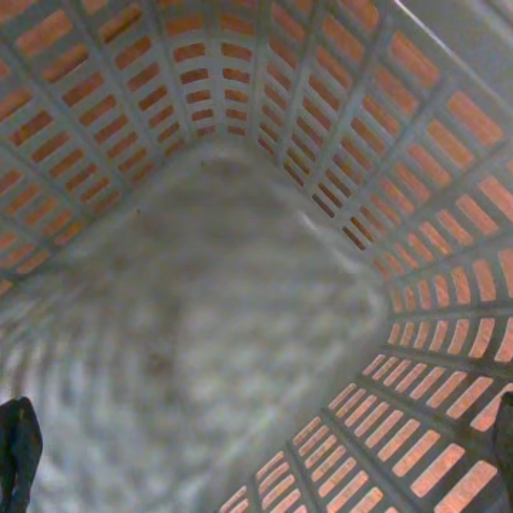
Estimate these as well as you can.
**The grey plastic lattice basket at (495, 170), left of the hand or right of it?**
Right, that's it.

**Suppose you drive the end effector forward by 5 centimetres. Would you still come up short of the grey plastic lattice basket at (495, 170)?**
yes

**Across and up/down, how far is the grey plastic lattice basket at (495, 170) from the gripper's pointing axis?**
It's 9.5 centimetres to the right and 2.0 centimetres up in the gripper's frame.

